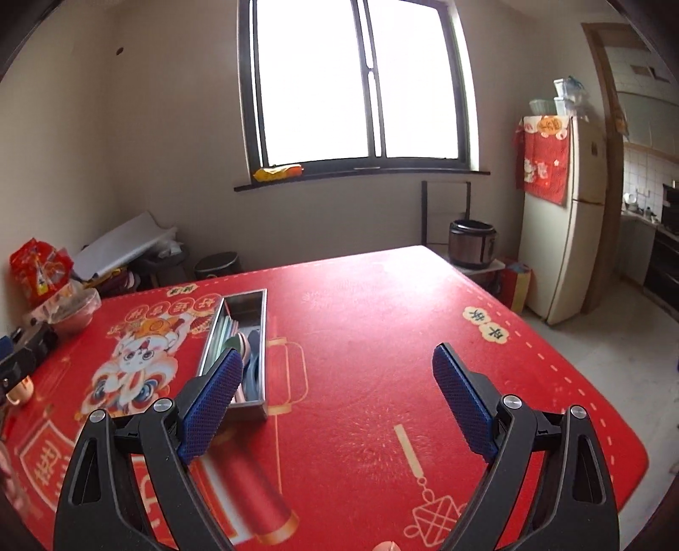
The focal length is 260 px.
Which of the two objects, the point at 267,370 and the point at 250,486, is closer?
the point at 250,486

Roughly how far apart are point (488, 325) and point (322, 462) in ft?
1.12

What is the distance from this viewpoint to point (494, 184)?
1.47 m

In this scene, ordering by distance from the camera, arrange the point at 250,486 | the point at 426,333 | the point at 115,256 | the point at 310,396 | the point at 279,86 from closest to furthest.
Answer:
the point at 250,486 < the point at 310,396 < the point at 426,333 < the point at 115,256 < the point at 279,86

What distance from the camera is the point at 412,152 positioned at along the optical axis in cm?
147.0

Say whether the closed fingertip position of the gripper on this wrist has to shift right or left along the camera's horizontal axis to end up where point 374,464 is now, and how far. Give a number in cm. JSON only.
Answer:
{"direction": "right", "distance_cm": 4.0}

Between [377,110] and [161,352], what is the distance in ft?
5.10

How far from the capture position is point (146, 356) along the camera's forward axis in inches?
15.24

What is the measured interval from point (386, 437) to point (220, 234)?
133.3 centimetres

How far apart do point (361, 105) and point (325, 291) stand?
4.237 feet

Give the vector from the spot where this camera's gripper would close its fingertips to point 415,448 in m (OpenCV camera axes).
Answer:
(0.084, 0.139, 0.097)

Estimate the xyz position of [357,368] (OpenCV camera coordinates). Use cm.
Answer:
(3.2, 12.0, 35.0)

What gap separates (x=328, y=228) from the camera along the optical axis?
55.80 inches

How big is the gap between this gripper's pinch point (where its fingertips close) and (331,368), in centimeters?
24.0

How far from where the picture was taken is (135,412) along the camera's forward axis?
268 mm

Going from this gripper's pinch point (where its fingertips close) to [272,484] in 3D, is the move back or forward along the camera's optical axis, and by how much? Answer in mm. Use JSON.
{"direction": "forward", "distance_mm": 71}

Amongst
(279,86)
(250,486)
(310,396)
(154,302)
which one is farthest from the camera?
(279,86)

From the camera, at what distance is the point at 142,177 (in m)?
1.08

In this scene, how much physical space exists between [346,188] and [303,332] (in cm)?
109.2

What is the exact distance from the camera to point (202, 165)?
1152 millimetres

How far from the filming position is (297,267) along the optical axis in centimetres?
69.2

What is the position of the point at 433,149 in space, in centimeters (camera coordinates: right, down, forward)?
(64.9, -87.0, 148.1)

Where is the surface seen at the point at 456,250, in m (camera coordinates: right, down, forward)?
(0.639, -0.163, 1.263)

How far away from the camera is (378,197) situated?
1.40m

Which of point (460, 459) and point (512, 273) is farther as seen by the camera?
point (512, 273)

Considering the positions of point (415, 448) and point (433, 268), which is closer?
point (415, 448)

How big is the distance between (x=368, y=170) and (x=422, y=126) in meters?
0.54
